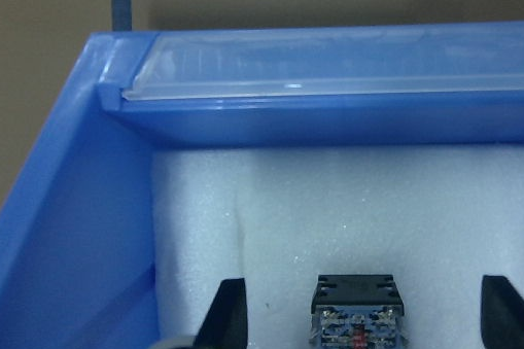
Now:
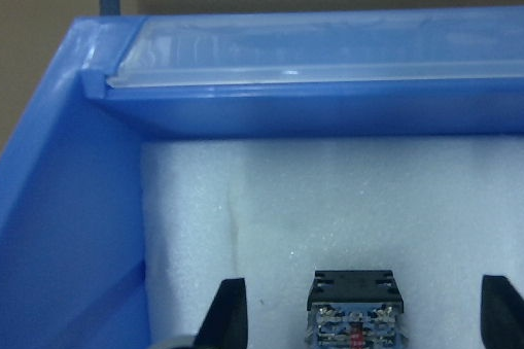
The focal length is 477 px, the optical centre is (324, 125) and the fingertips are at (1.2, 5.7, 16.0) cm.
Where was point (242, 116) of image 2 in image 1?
[249, 127]
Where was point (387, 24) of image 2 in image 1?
[388, 38]
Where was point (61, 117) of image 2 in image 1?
[80, 128]
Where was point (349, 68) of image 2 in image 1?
[351, 81]
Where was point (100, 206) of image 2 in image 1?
[114, 213]
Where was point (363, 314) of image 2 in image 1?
[365, 316]
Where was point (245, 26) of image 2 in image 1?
[252, 41]
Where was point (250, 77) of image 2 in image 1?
[257, 90]
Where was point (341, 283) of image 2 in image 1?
[343, 287]
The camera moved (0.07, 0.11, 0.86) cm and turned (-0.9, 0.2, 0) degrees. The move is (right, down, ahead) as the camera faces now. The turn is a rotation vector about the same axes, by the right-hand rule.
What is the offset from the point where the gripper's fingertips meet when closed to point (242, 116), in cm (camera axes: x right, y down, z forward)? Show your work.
Same point in image 1: (249, 127)
Lens distortion: small
Corrected for the turn = (249, 127) rotated by (0.9, -0.2, 0) degrees = (247, 120)
Shift in x = 247 - 242 = 5 px, too small to triangulate
Estimated depth ≈ 17.9 cm
Right of the camera = (x - centre x) · depth / focal length = (242 - 324) · 17.9 / 477 = -3.1 cm
Down from the camera = (y - centre y) · depth / focal length = (116 - 125) · 17.9 / 477 = -0.3 cm
Offset = (right, down, depth) - fingertips = (-3.1, -0.3, 17.9) - (1.2, 5.7, 16.0) = (-4.3, -6.0, 1.9) cm
Is that point where the fingertips would close? no
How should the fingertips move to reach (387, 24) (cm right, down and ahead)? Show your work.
Same point in image 1: (388, 38)
Lens distortion: small
Corrected for the turn = (388, 38) rotated by (0.9, -0.2, 0) degrees = (386, 30)
Shift in y = 30 - 24 = 6 px, too small to triangulate
Estimated depth ≈ 17.5 cm
Right of the camera = (x - centre x) · depth / focal length = (387 - 324) · 17.5 / 477 = 2.3 cm
Down from the camera = (y - centre y) · depth / focal length = (24 - 125) · 17.5 / 477 = -3.7 cm
Offset = (right, down, depth) - fingertips = (2.3, -3.7, 17.5) - (1.2, 5.7, 16.0) = (1.1, -9.4, 1.5) cm
Is that point where the fingertips would close? no
